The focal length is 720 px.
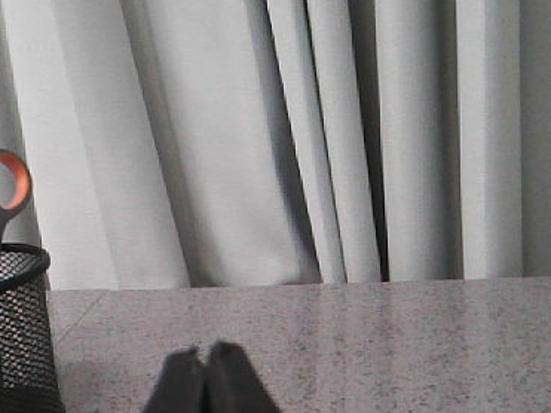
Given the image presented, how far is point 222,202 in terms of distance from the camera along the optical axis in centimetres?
64.4

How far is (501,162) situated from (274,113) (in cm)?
18.3

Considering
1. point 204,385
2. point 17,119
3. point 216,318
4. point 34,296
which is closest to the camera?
point 204,385

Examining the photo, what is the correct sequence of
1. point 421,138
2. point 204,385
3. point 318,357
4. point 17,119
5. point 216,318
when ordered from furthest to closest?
1. point 17,119
2. point 421,138
3. point 216,318
4. point 318,357
5. point 204,385

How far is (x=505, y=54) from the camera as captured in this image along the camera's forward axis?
56.8 centimetres

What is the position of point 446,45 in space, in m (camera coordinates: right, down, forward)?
(0.133, -0.127, 0.588)

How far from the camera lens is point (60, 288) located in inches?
25.42

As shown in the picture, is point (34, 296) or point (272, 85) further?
point (272, 85)

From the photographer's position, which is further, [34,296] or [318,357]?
[318,357]

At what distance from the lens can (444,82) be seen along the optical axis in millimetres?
595

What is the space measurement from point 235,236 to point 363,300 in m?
0.14

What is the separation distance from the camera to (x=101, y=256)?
62.4cm

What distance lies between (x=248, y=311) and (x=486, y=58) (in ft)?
0.86

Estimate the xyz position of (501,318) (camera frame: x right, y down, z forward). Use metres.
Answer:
(0.155, 0.077, 0.521)

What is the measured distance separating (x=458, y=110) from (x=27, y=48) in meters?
0.35

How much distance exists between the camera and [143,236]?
0.62 m

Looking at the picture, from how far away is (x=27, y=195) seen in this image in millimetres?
459

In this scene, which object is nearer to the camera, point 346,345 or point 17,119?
point 346,345

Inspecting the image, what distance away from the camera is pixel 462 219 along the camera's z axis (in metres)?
0.61

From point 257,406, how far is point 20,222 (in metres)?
0.61

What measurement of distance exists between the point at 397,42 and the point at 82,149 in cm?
26.8

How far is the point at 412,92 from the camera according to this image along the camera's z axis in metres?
0.59

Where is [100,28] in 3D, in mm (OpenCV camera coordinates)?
(-142, -144, 579)
